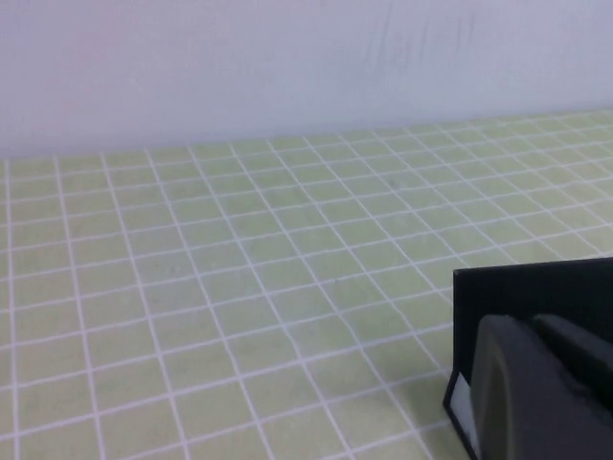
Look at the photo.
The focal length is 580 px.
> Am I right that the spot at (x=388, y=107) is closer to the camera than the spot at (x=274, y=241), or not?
no
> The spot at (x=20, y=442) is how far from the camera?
37cm
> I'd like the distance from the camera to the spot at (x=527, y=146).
82cm
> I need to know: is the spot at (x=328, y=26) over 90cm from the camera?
no
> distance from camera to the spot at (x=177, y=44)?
66cm
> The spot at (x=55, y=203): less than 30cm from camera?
no
